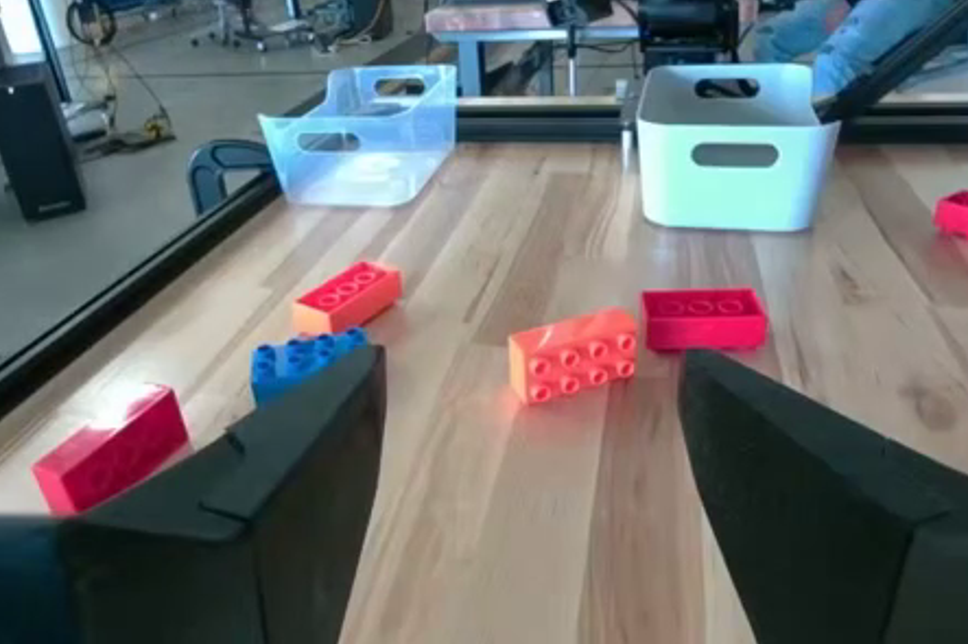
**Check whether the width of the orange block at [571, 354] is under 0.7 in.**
no

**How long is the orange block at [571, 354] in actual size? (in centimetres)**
6.7 cm

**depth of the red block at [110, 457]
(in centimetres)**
31.2 cm

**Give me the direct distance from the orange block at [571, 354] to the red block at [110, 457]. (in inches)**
8.6 in

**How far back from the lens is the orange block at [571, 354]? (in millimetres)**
356 mm

